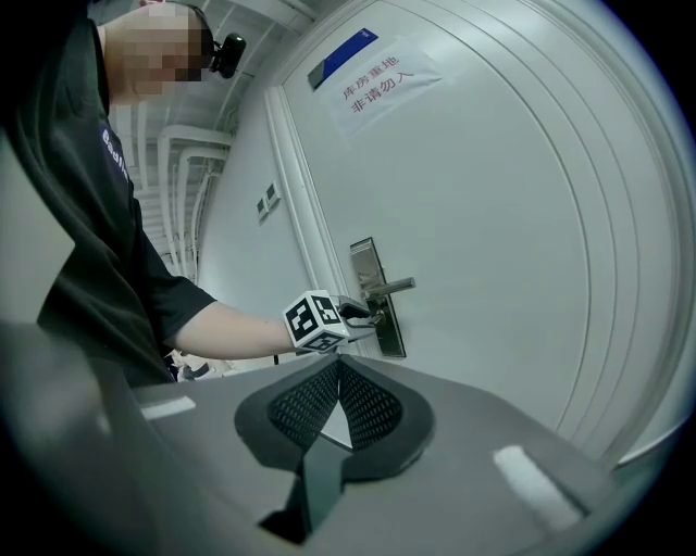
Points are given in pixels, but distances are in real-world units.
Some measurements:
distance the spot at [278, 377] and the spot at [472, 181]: 402 mm
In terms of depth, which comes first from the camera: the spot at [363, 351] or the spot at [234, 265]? the spot at [363, 351]
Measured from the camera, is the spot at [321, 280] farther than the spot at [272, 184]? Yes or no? no
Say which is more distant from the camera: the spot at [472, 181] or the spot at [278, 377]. the spot at [472, 181]
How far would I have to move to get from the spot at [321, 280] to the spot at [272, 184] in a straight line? 470 mm
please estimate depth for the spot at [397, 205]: 352 mm
